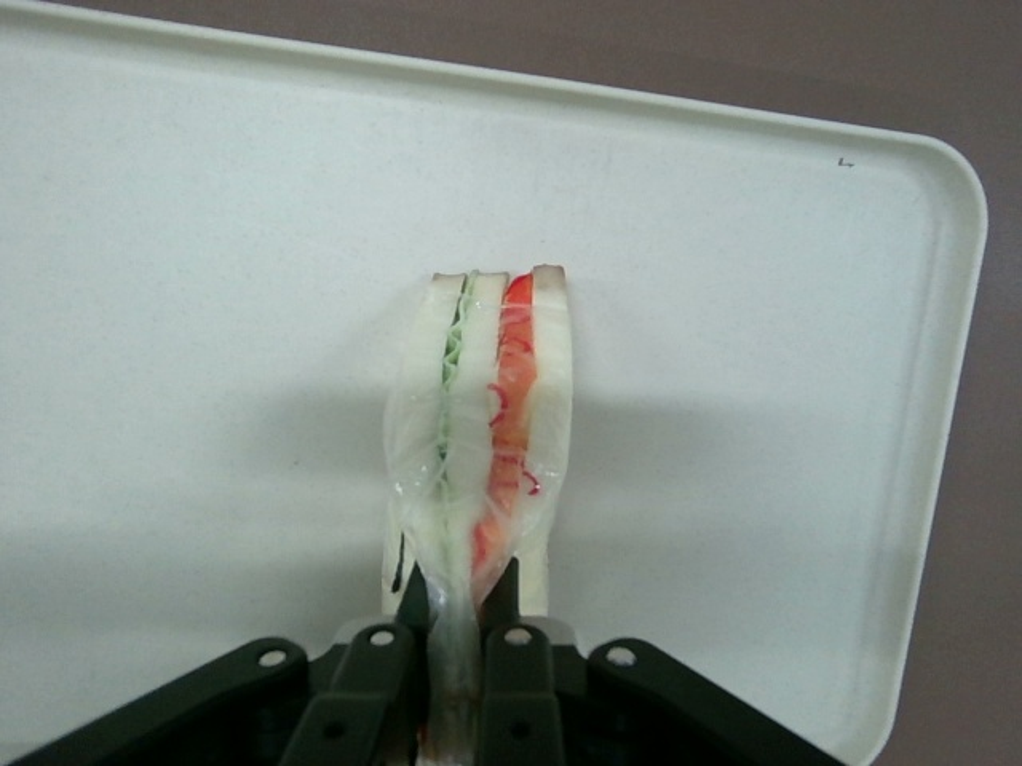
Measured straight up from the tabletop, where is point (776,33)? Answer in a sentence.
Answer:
It's 0.0 cm up.
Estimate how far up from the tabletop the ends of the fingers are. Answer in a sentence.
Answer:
The drop is 6.8 cm.
